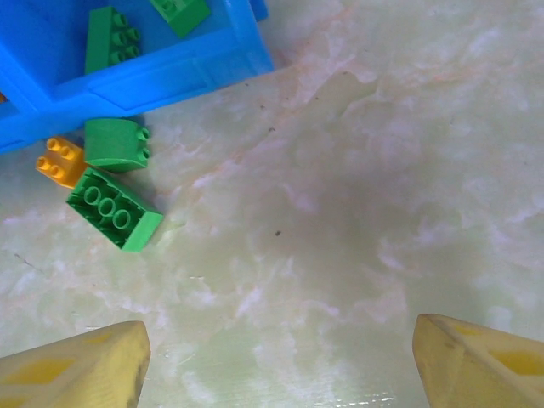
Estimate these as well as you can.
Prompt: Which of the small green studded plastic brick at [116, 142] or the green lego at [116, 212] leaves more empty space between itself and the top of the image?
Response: The green lego.

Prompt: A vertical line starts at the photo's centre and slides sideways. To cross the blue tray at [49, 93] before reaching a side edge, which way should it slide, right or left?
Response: Left.

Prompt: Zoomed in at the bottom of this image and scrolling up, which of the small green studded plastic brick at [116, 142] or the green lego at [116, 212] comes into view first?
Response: The green lego.

